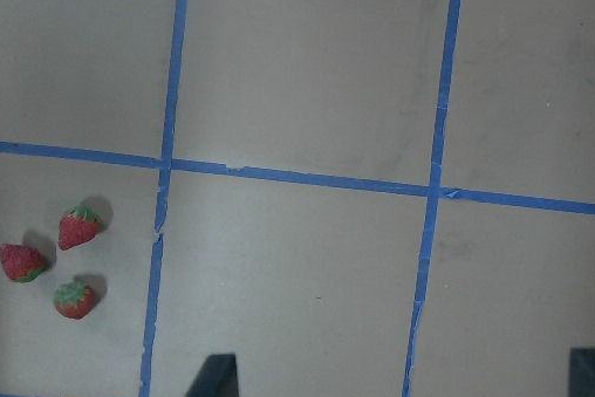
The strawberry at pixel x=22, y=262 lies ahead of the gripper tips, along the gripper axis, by 30.2 centimeters.
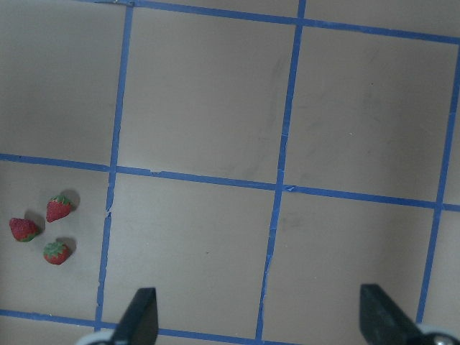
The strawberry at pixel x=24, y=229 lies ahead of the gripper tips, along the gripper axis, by 29.9 centimeters.
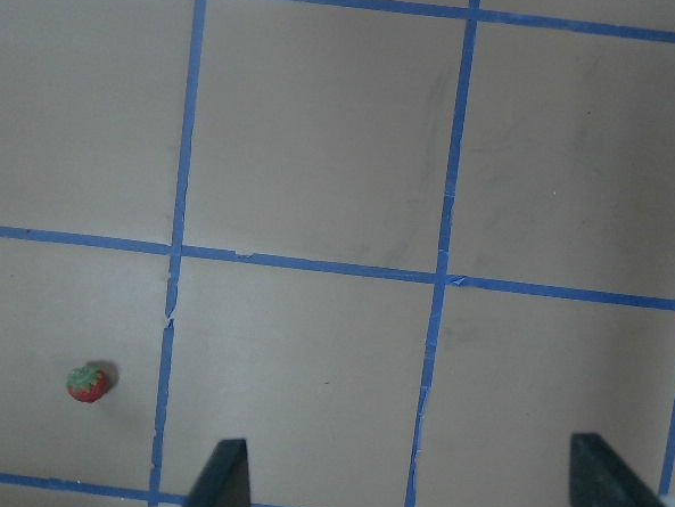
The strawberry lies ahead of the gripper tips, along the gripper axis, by 29.7 centimeters.
